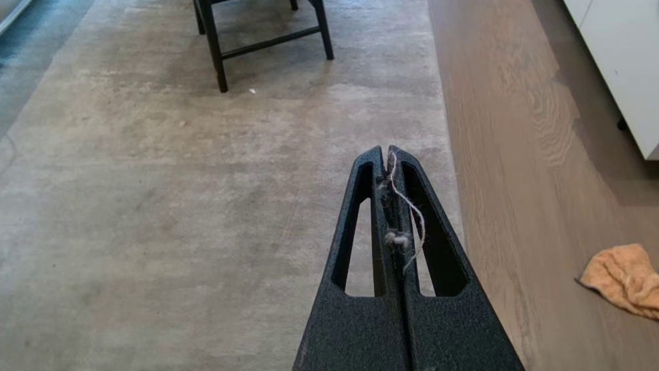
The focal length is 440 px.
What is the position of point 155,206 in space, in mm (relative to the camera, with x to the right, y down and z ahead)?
(-485, 59, 1233)

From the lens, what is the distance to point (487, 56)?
1541 millimetres

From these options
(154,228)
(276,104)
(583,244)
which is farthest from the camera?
(276,104)

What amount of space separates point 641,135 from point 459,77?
0.586 metres

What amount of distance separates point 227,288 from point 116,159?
59.3cm

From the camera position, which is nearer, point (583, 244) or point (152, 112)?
point (583, 244)

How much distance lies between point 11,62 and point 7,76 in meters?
0.087

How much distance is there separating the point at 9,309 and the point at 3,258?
6.30 inches

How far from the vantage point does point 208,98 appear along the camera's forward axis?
4.892ft

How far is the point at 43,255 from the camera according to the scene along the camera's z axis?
116.3 centimetres

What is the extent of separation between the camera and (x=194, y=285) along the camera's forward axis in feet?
3.549

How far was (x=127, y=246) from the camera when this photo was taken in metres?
1.161

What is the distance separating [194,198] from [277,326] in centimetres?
45.6

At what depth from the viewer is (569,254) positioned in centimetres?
105.4

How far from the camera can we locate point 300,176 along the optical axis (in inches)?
49.68

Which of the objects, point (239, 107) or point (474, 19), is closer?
point (239, 107)

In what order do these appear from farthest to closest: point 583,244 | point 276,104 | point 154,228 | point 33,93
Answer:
1. point 33,93
2. point 276,104
3. point 154,228
4. point 583,244

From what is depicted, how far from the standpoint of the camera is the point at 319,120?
139.3 cm

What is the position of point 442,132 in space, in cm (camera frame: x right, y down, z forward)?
(35.0, -16.2, 132.7)

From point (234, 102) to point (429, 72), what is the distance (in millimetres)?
677

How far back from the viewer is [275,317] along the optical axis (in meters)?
1.017

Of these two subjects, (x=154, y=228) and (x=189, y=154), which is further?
(x=189, y=154)

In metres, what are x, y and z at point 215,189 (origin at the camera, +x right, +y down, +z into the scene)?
(-0.323, 0.012, 1.253)
